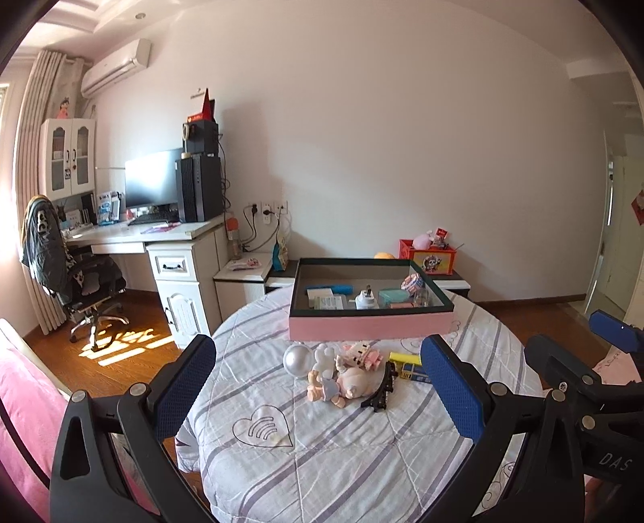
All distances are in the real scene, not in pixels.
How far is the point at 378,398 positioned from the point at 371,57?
179.9cm

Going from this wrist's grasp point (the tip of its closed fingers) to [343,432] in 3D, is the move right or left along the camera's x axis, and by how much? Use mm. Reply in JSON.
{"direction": "right", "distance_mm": 30}

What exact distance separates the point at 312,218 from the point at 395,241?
564 millimetres

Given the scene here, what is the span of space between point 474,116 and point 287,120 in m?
1.308

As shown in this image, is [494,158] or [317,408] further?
[494,158]

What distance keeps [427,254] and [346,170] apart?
27.84 inches

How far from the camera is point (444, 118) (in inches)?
50.51

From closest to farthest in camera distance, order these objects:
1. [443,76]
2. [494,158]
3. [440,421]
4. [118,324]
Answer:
[440,421]
[443,76]
[494,158]
[118,324]

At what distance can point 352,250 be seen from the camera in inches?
63.30

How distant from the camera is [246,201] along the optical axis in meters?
1.526

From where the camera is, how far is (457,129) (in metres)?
1.298

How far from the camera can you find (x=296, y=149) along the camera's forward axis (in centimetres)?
141.1

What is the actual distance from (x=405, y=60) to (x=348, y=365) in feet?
5.959

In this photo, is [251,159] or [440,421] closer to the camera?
[440,421]

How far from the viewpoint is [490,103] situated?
3.903 feet

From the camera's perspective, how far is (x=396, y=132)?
1.347 metres

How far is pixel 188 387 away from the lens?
7.8 centimetres

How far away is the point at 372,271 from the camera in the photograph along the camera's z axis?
597 millimetres

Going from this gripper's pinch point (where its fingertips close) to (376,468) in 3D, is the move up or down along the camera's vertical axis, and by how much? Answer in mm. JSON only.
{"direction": "down", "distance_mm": 167}

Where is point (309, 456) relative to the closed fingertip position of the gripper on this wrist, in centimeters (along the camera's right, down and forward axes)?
(-0.7, 16.0, 6.6)

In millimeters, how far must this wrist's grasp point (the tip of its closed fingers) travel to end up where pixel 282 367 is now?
230

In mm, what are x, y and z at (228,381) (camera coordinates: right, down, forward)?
(-118, 158, 293)

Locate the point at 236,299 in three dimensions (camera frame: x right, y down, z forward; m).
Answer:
(-0.448, 0.194, 1.336)

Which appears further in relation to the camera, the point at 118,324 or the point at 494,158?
the point at 118,324

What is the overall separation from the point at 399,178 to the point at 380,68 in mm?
778

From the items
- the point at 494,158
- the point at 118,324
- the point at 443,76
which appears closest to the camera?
the point at 443,76

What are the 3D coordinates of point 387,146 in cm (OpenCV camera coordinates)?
(44.2, -74.0, 137.9)
